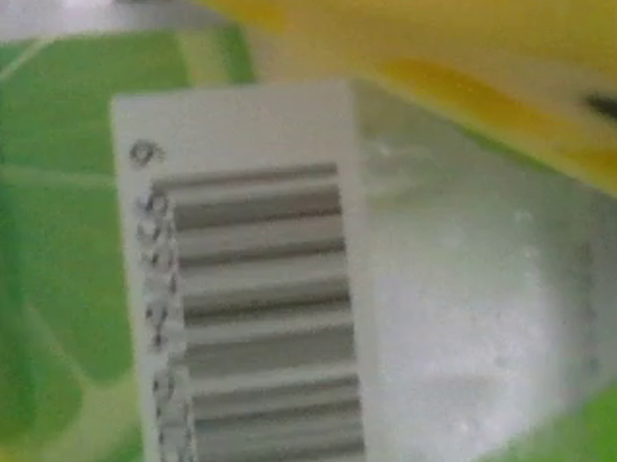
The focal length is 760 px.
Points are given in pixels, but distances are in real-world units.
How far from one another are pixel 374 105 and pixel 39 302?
29mm

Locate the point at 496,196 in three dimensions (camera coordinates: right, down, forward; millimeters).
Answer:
(14, -3, 58)

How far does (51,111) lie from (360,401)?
3.3 centimetres

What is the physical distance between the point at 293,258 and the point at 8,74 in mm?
26

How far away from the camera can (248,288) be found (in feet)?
0.200

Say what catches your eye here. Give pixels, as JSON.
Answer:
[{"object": "clear green-labelled plastic bottle", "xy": [269, 331]}]

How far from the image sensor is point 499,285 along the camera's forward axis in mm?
59

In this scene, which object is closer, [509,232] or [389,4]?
[389,4]

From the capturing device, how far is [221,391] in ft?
0.202

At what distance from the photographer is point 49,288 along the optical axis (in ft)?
0.187

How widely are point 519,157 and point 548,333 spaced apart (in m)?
0.014

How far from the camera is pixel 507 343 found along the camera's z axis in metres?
0.060

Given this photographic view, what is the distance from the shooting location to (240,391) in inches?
2.44

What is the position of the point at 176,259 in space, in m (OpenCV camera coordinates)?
(-0.010, 0.002, 0.056)

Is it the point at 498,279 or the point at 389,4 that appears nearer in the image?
the point at 389,4

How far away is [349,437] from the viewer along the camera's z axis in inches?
2.46

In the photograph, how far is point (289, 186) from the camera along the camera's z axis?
0.185ft
